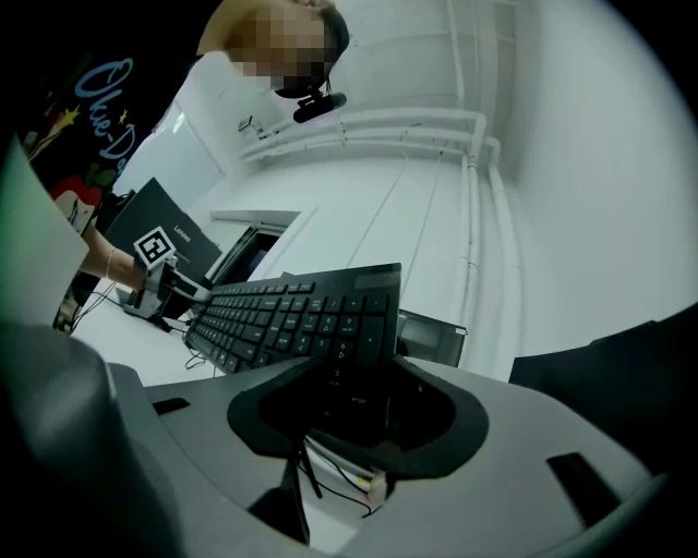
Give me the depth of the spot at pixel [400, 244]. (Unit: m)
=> The camera sees the spot at pixel [400, 244] at a depth of 0.831 metres.
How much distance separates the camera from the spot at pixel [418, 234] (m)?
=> Seen from the camera, the spot at pixel [418, 234] lies at a depth of 0.843 metres.
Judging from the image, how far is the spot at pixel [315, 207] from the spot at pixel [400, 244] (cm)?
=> Straight-line distance, the spot at pixel [315, 207] to the spot at pixel [400, 244]: 71.9 centimetres.
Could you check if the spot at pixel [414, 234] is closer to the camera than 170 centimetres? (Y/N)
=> Y
